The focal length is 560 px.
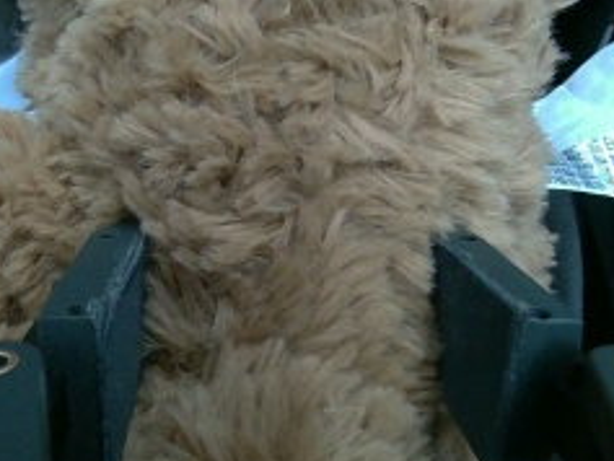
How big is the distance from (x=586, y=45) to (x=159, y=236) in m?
0.480

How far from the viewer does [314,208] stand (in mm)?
92

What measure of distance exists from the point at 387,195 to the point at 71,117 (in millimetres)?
59

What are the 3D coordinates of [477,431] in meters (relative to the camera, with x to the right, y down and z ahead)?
(0.023, 0.028, 0.082)

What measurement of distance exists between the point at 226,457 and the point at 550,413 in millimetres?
43

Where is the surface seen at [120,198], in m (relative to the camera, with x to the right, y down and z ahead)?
(-0.033, -0.006, 0.096)

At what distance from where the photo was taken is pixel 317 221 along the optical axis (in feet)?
0.300

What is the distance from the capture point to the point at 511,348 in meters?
0.075

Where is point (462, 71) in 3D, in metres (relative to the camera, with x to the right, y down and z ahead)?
(0.026, -0.028, 0.102)

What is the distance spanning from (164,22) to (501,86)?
0.197 feet

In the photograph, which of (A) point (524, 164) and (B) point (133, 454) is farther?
(A) point (524, 164)

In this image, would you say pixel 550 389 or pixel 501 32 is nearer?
pixel 550 389

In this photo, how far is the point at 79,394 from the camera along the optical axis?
68 millimetres

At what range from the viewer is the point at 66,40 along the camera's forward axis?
0.098 m

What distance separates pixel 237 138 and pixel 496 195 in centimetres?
4.5

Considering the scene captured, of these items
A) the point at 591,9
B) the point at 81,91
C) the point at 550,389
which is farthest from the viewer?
the point at 591,9

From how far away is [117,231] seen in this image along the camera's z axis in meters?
0.093

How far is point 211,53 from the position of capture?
94 millimetres

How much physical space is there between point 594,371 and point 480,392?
1.7cm

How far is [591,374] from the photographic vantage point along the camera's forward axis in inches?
2.72

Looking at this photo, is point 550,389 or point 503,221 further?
point 503,221

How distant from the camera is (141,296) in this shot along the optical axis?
0.291 ft

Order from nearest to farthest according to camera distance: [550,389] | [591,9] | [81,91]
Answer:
[550,389] → [81,91] → [591,9]
